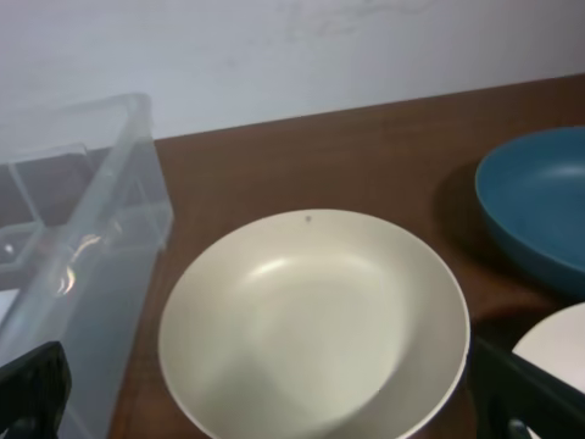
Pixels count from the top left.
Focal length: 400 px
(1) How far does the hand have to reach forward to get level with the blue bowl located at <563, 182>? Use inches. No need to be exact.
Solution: 11 inches.
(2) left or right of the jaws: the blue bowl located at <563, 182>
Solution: Right.
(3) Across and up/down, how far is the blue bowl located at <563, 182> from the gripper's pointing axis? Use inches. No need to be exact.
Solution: Right 11 inches; down 2 inches.
